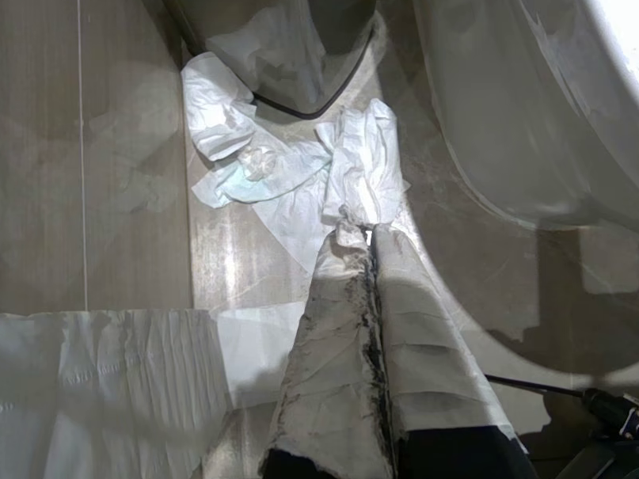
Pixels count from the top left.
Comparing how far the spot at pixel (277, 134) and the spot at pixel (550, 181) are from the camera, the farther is the spot at pixel (277, 134).
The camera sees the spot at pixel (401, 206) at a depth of 66.7 centimeters.
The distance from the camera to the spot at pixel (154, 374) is 27.0 centimeters.
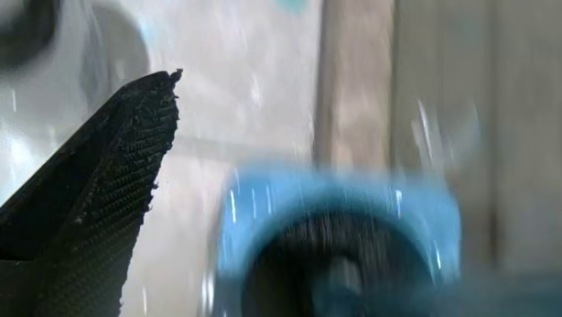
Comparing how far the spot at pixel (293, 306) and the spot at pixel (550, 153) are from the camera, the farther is the spot at pixel (550, 153).
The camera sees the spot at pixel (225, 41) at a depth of 41.0 centimeters.
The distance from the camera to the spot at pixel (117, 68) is 39.7 centimeters.
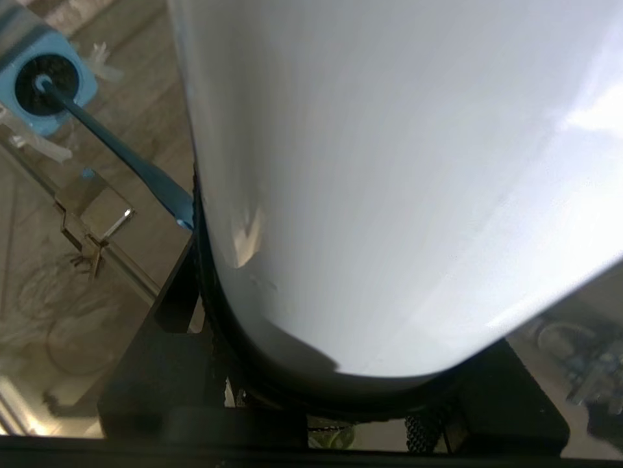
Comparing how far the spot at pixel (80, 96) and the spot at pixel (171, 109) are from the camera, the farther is the spot at pixel (171, 109).
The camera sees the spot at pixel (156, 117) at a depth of 85.3 centimeters.
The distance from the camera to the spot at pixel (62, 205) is 46.1 centimeters.
